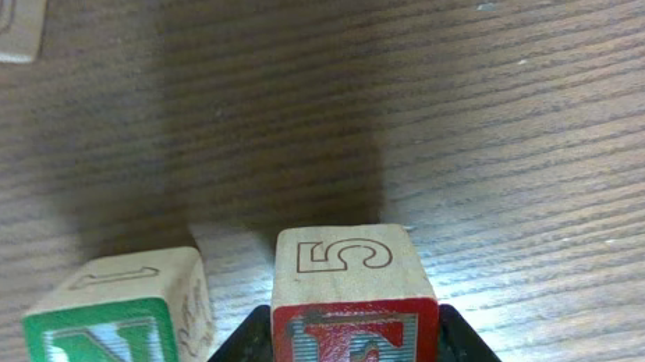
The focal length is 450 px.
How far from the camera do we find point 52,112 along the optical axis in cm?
11.5

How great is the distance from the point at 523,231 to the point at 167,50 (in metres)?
0.106

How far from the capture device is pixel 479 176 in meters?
0.121

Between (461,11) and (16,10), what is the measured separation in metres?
0.103

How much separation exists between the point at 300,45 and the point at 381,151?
0.034 m

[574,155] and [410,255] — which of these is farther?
[574,155]

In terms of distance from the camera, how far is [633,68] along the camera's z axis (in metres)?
0.117

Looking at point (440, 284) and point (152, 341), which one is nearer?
point (152, 341)

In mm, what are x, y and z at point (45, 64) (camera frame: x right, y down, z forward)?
(-67, -28, 113)

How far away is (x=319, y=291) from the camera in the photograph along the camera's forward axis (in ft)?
0.273

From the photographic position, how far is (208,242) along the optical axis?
0.123m

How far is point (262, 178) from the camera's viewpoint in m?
0.120

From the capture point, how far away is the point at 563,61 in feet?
0.381

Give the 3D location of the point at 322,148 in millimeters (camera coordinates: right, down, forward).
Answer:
(0, -9, 119)

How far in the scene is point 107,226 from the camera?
121 mm

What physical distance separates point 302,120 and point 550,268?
83 mm

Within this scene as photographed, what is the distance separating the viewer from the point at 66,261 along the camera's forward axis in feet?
0.402

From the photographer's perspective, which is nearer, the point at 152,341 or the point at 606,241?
the point at 152,341

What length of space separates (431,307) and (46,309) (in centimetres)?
7.7

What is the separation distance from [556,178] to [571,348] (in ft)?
0.175

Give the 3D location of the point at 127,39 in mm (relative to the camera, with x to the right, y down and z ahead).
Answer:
(-47, -35, 112)
